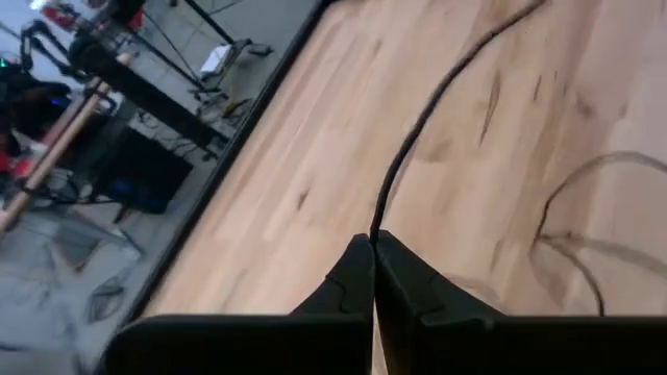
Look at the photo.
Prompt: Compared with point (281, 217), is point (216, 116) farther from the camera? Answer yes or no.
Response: Yes

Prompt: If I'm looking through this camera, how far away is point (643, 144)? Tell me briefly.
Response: 25.6 centimeters from the camera.

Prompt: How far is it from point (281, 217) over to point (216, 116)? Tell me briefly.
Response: Close to 249.7 centimeters.

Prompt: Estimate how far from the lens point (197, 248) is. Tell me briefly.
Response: 54.8 centimeters or so.

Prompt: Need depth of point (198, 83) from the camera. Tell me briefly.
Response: Close to 286.0 centimeters.

